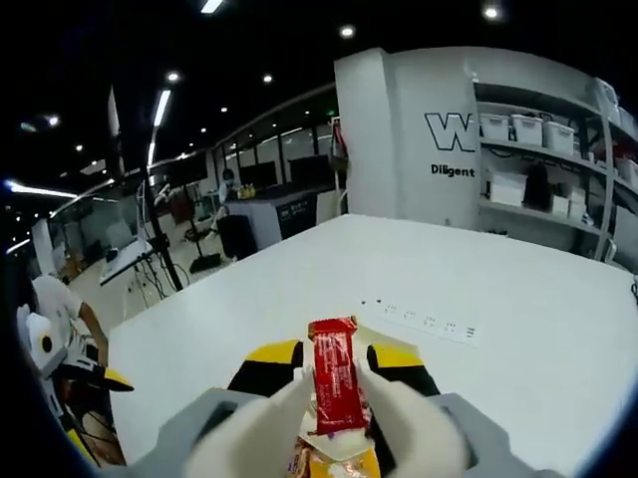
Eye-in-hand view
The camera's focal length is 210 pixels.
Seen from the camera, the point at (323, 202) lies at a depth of 100.6 in.
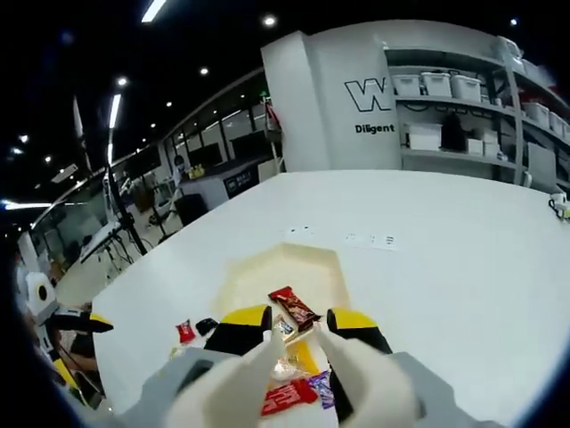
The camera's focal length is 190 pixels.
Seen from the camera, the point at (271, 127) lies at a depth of 91.5 in.
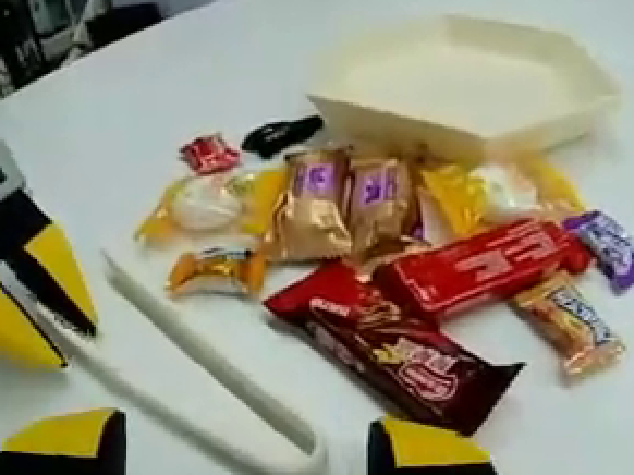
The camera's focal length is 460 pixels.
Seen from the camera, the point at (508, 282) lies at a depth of 6.4 in.
